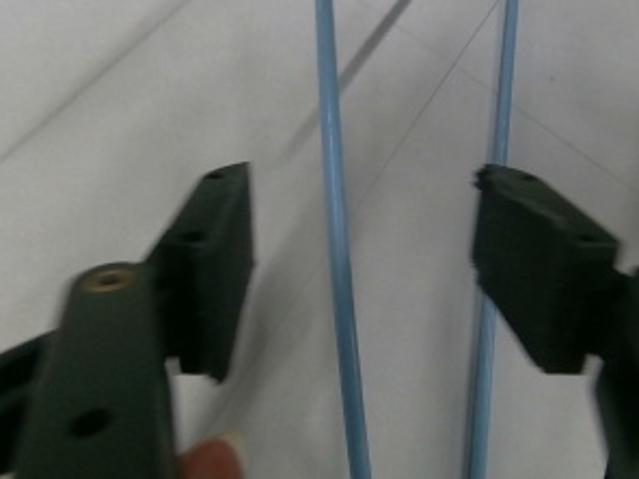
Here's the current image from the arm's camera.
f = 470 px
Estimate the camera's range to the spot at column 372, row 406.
It's 13.2 cm away.
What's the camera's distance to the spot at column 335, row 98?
Estimated at 16.7 cm.
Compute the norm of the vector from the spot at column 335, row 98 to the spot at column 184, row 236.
I'd say 10.2 cm.
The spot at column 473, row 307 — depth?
It's roughly 15.0 cm from the lens.
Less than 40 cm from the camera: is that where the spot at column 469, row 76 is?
Yes.
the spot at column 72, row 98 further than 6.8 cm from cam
Yes.
